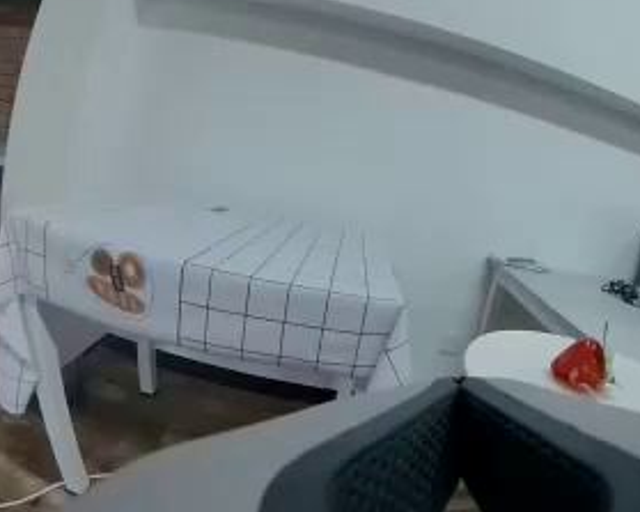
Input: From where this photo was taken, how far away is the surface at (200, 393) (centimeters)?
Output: 141.2 cm.
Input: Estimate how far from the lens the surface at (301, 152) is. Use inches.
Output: 46.9 in.
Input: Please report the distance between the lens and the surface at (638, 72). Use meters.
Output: 0.767 m.
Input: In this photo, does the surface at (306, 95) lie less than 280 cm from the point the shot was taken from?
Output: Yes.
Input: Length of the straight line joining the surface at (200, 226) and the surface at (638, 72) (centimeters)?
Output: 150.6 cm.
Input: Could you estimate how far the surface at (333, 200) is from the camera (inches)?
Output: 47.7 in.
